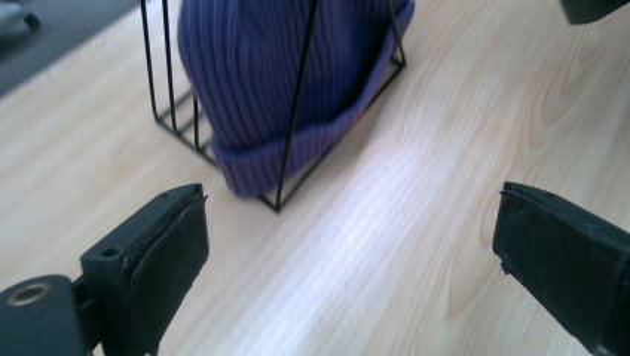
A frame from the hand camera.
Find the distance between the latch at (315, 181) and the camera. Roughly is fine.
The camera can't see the latch from here.

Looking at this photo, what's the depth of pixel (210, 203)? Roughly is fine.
Depth: 10 inches.

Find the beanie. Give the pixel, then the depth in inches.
(284, 76), 8 inches

